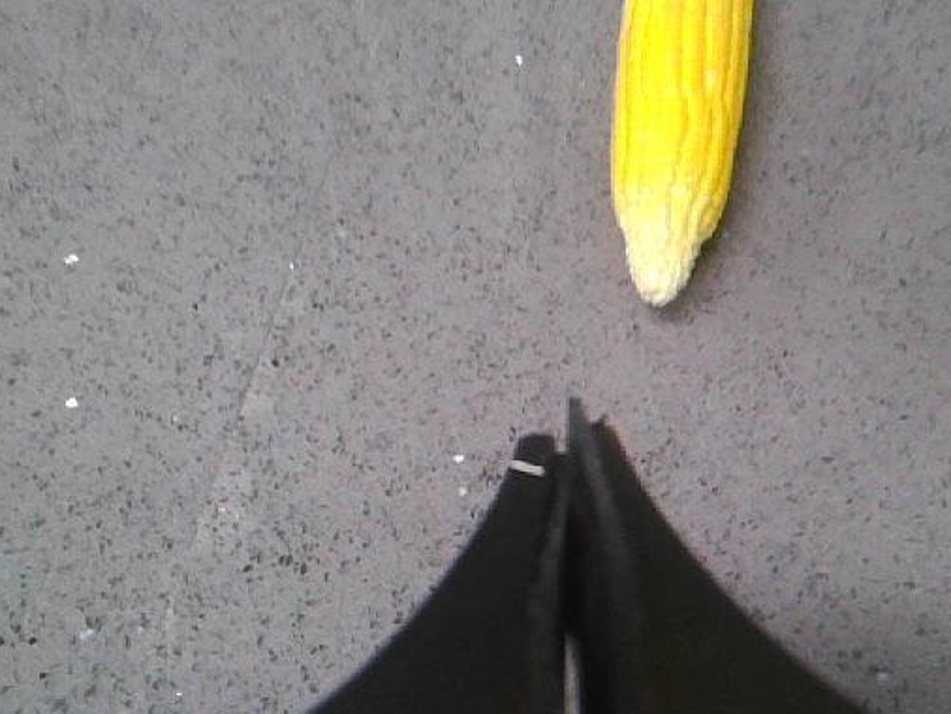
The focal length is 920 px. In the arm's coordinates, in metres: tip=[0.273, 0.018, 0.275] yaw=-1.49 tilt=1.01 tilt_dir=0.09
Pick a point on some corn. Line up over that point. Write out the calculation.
Corn: at (686, 8)
Spot straight below the gripper: below the picture
Gap right in the picture ~ 0.044 m
Gap up in the picture ~ 0.236 m
Picture right, in the arm's axes = (cos(yaw), sin(yaw)) = (cos(-1.49), sin(-1.49)) = (0.081, -0.997)
Picture up, in the arm's axes = (-sin(yaw), cos(yaw)) = (0.997, 0.081)
Move = gap right * picture right + gap up * picture up = 0.044 * (0.081, -0.997) + 0.236 * (0.997, 0.081) = (0.239, -0.025) m
Goal = tip + move = (0.273, 0.018) + (0.239, -0.025) = (0.512, -0.007) m
Length of the move = sqrt(0.239**2 + (-0.025)**2) = 0.240 m
Lined up already (within 0.02 m)? 0.240 >= 0.02, so no
